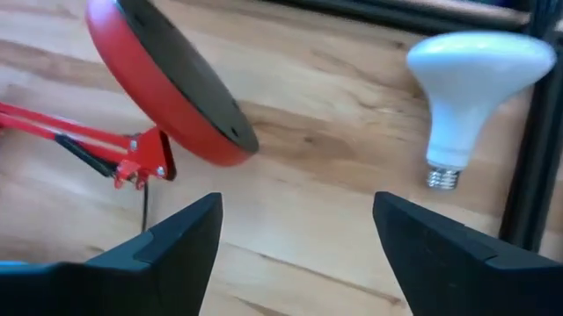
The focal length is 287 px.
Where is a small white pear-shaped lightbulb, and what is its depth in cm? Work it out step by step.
Position in the image: (476, 83)
Edge pixels: (409, 50), (489, 116)
Apparent span = √((489 − 409)² + (116 − 50)²) = 104 px
Actual span ≈ 7.6 cm
Distance = focal length × actual span ÷ apparent span = 287 × 7.6 ÷ 104 = 21.0 cm
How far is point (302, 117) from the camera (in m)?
0.274
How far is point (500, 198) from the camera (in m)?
0.243
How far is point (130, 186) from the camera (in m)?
0.292
